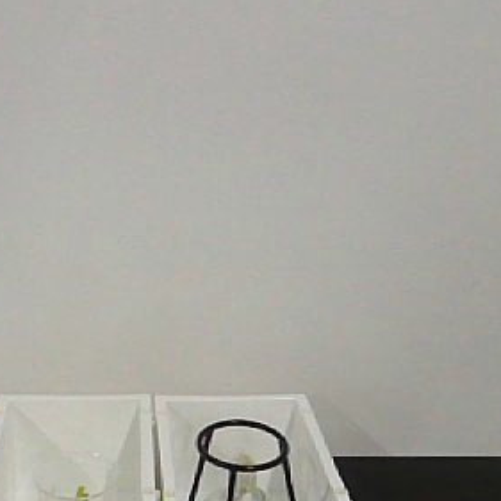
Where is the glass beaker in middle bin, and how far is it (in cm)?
(59, 487), 90.5 cm
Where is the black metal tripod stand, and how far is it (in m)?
(204, 439), 0.885 m
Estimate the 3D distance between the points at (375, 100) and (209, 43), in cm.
16.8
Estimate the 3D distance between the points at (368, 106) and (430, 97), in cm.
6.1
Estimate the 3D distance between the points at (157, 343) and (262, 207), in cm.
17.9
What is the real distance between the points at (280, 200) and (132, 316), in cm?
19.2
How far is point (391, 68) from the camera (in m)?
0.824
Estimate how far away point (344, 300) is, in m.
0.908
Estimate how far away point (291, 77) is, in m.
0.821
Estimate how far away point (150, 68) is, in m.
0.816
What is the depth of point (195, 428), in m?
0.884
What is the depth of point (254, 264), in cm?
89.4
